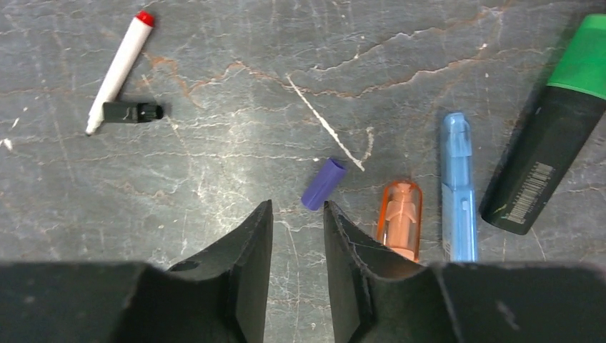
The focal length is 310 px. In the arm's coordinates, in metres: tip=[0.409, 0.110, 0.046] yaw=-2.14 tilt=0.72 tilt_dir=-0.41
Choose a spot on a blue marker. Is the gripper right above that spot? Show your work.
Blue marker: at (459, 232)
Going straight down, the gripper lands at: (306, 192)
Offset right in the picture ≈ 0.079 m
Offset up in the picture ≈ -0.015 m
Picture right, in the arm's axes = (cos(yaw), sin(yaw)) = (cos(-2.14), sin(-2.14)) = (-0.539, -0.842)
Picture up, in the arm's axes = (-sin(yaw), cos(yaw)) = (0.842, -0.539)
Move = offset right × picture right + offset up × picture up = 0.079 × (-0.539, -0.842) + (-0.015) × (0.842, -0.539) = (-0.055, -0.058) m
Goal = tip + move = (0.409, 0.110) + (-0.055, -0.058) = (0.354, 0.052) m
Length of the move = √((-0.055)² + (-0.058)²) = 0.080 m
Lined up (within 0.02 m)? 0.080 ≥ 0.02, so no
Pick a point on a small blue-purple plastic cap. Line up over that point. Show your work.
Small blue-purple plastic cap: at (331, 174)
Going straight down, the gripper lands at: (306, 192)
Offset right in the picture ≈ 0.014 m
Offset up in the picture ≈ 0.011 m
Picture right, in the arm's axes = (cos(yaw), sin(yaw)) = (cos(-2.14), sin(-2.14)) = (-0.539, -0.842)
Picture up, in the arm's axes = (-sin(yaw), cos(yaw)) = (0.842, -0.539)
Move = offset right × picture right + offset up × picture up = 0.014 × (-0.539, -0.842) + 0.011 × (0.842, -0.539) = (0.002, -0.018) m
Goal = tip + move = (0.409, 0.110) + (0.002, -0.018) = (0.411, 0.092) m
Length of the move = √(0.002² + (-0.018)²) = 0.018 m
Lined up before the move (within 0.02 m)? 0.018 < 0.02, so yes
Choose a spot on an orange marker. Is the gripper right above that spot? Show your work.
Orange marker: at (398, 226)
Going straight down, the gripper lands at: (306, 192)
Offset right in the picture ≈ 0.051 m
Offset up in the picture ≈ -0.015 m
Picture right, in the arm's axes = (cos(yaw), sin(yaw)) = (cos(-2.14), sin(-2.14)) = (-0.539, -0.842)
Picture up, in the arm's axes = (-sin(yaw), cos(yaw)) = (0.842, -0.539)
Move = offset right × picture right + offset up × picture up = 0.051 × (-0.539, -0.842) + (-0.015) × (0.842, -0.539) = (-0.040, -0.035) m
Goal = tip + move = (0.409, 0.110) + (-0.040, -0.035) = (0.369, 0.075) m
Length of the move = √((-0.040)² + (-0.035)²) = 0.053 m
Lined up (within 0.02 m)? 0.053 ≥ 0.02, so no
